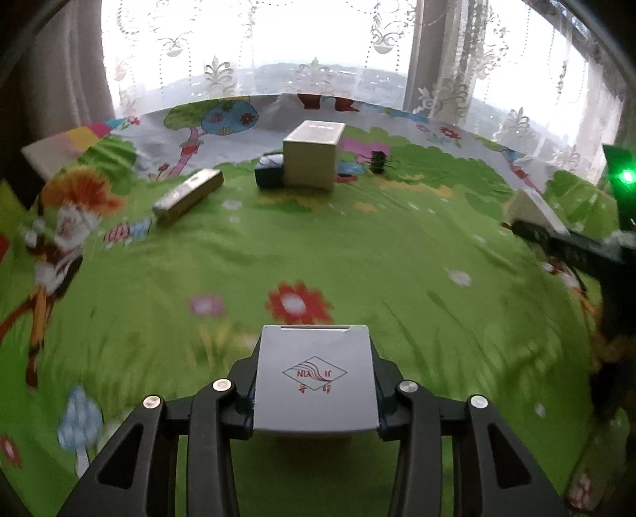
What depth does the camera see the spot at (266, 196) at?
22.6 cm
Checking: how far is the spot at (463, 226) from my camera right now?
21.5 cm
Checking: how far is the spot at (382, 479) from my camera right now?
8.2 cm
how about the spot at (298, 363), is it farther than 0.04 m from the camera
Yes
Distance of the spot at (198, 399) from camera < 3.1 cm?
No
